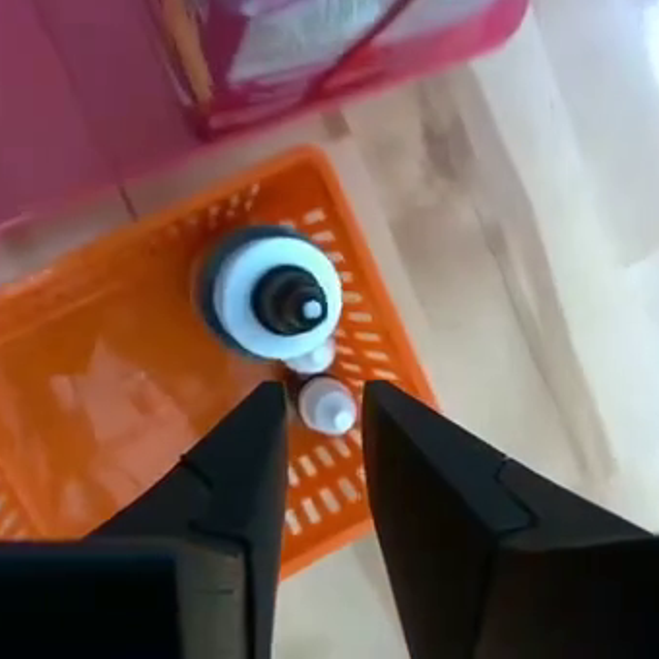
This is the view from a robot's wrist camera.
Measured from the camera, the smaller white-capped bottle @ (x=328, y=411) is 20 cm away.
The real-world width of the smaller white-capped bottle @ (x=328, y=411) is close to 2 cm.
